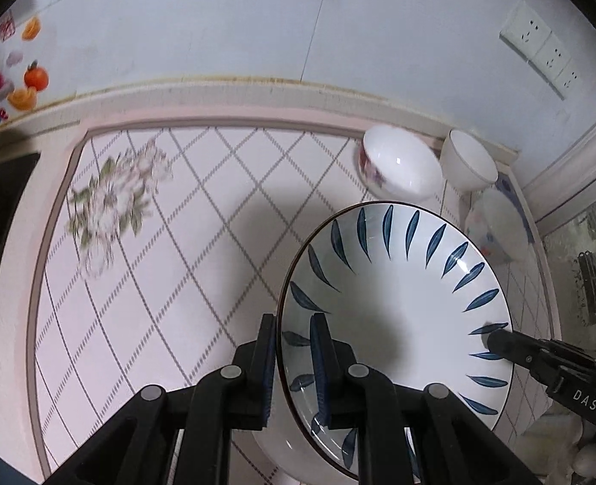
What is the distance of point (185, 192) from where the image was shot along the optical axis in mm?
289

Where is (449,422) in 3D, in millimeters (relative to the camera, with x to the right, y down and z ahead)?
(41, 47, 49)

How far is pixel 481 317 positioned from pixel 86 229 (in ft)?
1.346

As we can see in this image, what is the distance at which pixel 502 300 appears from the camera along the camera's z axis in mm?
144

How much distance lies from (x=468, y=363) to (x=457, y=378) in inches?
0.57

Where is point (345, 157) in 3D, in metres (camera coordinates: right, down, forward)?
(0.069, -0.121, 0.359)

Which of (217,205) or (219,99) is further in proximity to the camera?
(219,99)

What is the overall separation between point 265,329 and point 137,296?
20.2 cm

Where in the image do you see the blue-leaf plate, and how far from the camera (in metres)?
(397,304), 0.168 metres

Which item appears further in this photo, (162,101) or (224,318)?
(162,101)

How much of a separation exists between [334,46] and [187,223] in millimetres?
312

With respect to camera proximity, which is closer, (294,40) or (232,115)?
(294,40)

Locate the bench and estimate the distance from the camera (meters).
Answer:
(187, 240), 0.267 meters

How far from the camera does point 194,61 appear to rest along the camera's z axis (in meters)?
0.295

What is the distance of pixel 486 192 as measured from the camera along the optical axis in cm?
31.7

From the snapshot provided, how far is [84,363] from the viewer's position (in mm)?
186

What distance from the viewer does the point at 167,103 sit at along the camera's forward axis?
333 mm

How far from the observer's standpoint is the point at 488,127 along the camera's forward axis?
0.413m

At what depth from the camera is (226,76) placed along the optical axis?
1.084ft
